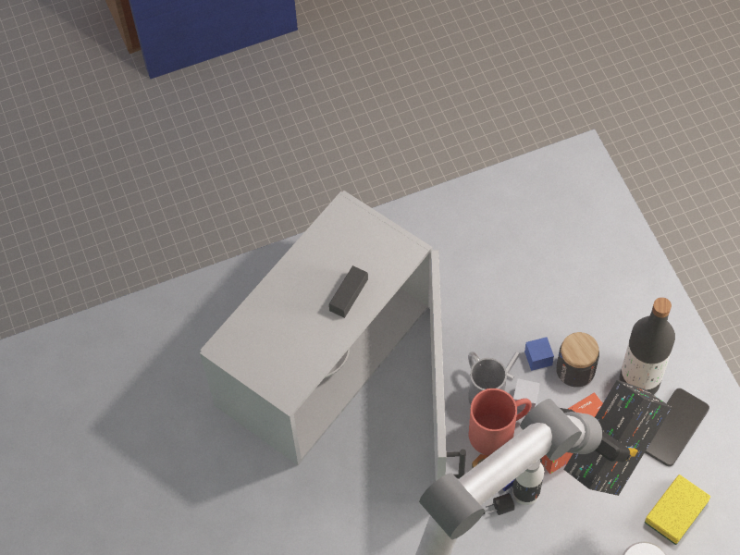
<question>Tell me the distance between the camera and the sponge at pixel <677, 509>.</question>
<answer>9.1 ft.</answer>
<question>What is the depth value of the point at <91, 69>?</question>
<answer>13.3 ft.</answer>
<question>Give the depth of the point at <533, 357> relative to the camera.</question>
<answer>9.5 ft.</answer>
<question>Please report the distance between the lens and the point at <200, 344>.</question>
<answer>9.8 ft.</answer>
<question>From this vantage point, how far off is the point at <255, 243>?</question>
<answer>12.5 ft.</answer>
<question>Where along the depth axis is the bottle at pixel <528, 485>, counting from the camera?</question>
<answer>8.9 ft.</answer>
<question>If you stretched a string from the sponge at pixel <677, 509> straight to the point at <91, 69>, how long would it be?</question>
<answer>6.6 ft.</answer>
